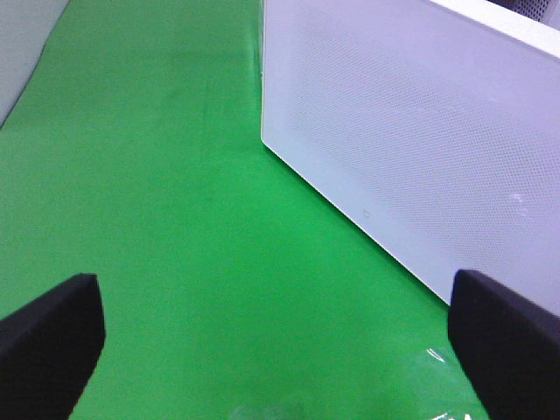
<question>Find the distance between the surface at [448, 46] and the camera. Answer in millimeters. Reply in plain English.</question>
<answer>The camera's distance to the surface at [448, 46] comes out to 280 millimeters.</answer>
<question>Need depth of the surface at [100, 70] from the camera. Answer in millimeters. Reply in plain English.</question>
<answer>From the viewpoint of this photo, the surface at [100, 70] is 657 millimeters away.</answer>
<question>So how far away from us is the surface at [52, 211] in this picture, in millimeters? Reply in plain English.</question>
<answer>Judging by eye, the surface at [52, 211] is 476 millimeters from the camera.</answer>
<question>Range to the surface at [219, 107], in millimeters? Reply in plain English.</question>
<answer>The scene depth at the surface at [219, 107] is 609 millimeters.</answer>
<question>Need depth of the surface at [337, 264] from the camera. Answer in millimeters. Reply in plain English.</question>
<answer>Looking through the camera, the surface at [337, 264] is about 445 millimeters away.</answer>
